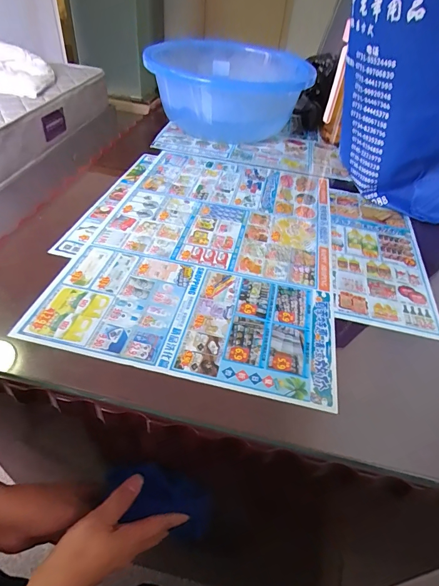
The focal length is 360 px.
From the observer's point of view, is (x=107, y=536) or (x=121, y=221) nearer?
(x=107, y=536)

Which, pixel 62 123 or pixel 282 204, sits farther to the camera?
pixel 62 123

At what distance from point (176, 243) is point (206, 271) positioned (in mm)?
65

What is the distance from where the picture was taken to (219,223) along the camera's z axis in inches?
19.30

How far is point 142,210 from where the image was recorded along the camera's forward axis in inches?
19.71

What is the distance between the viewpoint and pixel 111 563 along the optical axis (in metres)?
0.325

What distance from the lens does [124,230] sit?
1.500 feet

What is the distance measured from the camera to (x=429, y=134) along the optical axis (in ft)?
1.482

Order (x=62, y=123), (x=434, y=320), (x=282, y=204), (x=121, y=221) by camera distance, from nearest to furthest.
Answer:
(x=434, y=320) → (x=121, y=221) → (x=282, y=204) → (x=62, y=123)

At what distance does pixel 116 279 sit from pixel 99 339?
0.081m

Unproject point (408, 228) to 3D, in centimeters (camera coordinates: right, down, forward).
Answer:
(27.1, -9.2, 51.9)

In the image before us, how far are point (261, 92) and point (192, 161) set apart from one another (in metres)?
0.170

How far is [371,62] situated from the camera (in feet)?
1.443

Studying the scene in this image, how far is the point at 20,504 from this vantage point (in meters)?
0.334

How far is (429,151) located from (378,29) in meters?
0.163

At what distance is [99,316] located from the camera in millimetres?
351

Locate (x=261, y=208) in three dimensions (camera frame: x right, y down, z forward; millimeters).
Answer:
(61, -124, 530)

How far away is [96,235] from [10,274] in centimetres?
10.9

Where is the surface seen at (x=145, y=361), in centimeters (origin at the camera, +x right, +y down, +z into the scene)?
(-6.5, 6.0, 31.7)

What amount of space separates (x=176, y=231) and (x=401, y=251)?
0.298 m

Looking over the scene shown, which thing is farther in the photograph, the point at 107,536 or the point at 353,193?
the point at 353,193

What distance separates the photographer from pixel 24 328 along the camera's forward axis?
1.085ft

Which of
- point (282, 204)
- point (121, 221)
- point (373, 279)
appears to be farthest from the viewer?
point (282, 204)
